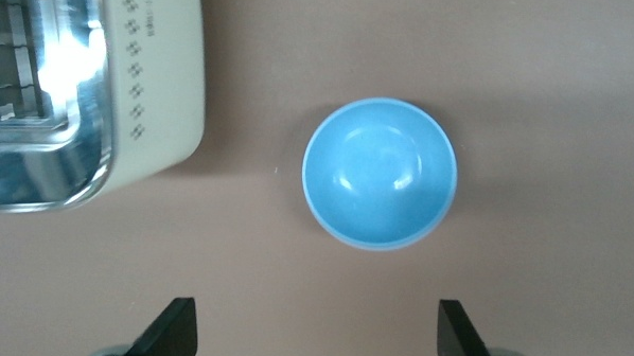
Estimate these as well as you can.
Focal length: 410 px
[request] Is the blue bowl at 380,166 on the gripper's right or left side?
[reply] For the blue bowl at 380,166, it's right.
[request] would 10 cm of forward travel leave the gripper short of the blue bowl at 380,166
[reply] yes
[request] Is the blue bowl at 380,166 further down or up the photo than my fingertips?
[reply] In the photo, the blue bowl at 380,166 appears further up.
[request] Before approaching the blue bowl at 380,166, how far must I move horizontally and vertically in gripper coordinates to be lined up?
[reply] It's 4.6 cm to the right and 4.4 cm up.
